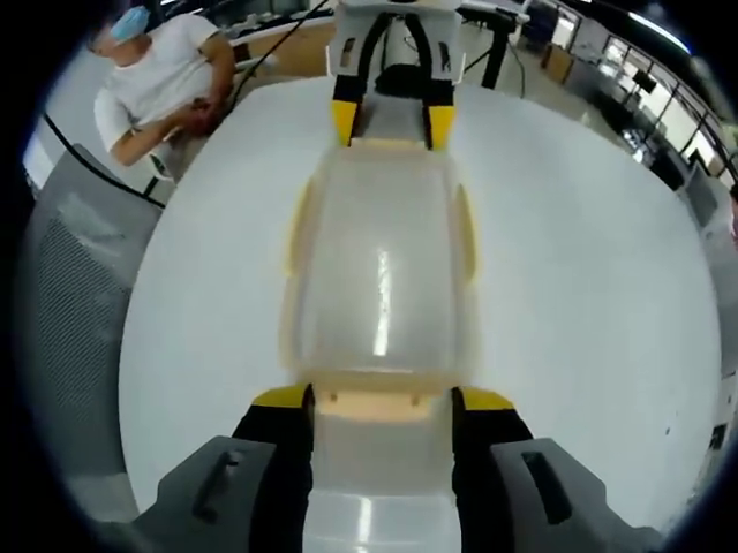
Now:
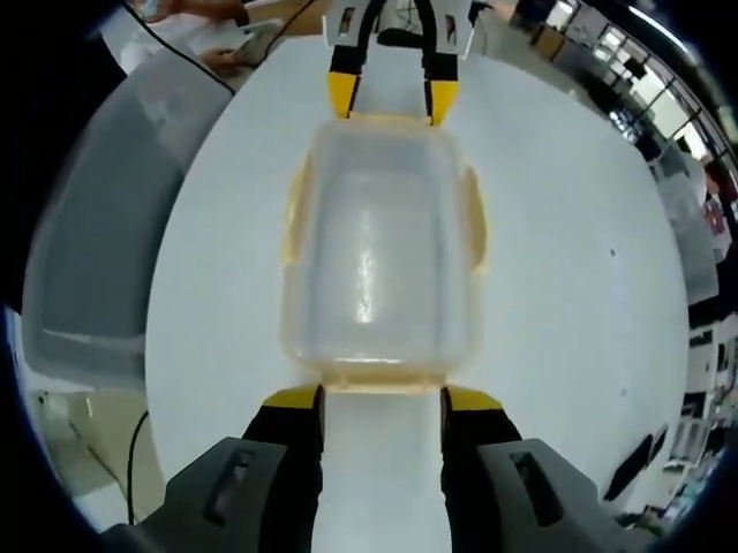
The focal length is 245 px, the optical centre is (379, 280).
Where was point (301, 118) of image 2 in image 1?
[226, 320]
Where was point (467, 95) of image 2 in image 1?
[535, 212]
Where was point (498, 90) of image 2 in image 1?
[570, 181]
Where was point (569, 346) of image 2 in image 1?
out of view
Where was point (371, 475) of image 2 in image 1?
out of view
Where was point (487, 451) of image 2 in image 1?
on the gripper
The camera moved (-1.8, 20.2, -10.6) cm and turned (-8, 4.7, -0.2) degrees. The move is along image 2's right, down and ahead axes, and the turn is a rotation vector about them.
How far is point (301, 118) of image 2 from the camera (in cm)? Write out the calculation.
Same point in image 1: (226, 320)
Lens distortion: too large to triangulate
Depth ≈ 23.5 cm
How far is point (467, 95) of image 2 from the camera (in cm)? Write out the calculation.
Same point in image 1: (535, 212)
Lens distortion: too large to triangulate
Depth ≈ 27.4 cm
